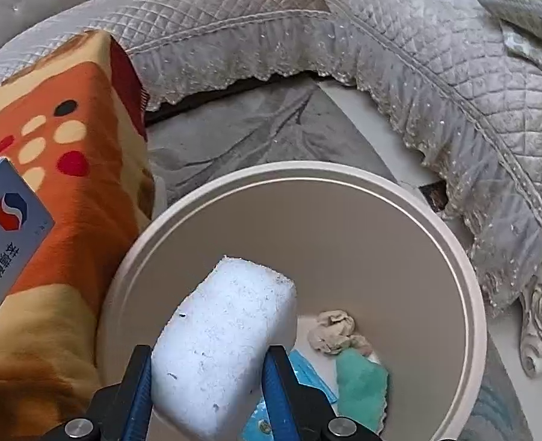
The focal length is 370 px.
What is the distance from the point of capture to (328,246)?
35.5 centimetres

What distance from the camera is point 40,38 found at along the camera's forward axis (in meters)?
0.949

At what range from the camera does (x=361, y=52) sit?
88.9 cm

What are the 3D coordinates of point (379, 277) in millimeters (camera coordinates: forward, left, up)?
(339, -104, -51)

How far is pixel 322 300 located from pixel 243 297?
33.3 centimetres

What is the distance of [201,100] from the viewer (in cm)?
112.1

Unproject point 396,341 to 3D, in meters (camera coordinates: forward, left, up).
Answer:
(0.357, -0.135, -0.120)

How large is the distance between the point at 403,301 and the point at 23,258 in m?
0.296

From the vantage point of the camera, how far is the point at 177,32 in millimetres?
916

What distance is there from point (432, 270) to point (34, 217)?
260mm

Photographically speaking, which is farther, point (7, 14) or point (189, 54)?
point (7, 14)

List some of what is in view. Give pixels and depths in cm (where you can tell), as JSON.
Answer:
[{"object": "white foam block", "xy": [226, 353], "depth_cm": 10.4}, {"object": "bin", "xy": [408, 221], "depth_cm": 26.9}, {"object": "blue wrapper", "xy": [258, 428]}, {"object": "grey patterned rug", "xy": [258, 125], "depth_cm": 104.3}, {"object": "green scrap", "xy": [364, 381], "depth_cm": 38.0}]

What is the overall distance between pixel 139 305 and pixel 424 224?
224mm

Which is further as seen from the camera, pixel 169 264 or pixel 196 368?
pixel 169 264

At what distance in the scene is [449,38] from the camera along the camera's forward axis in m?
0.540

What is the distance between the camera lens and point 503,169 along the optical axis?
470 mm

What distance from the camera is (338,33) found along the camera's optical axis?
97.1 cm
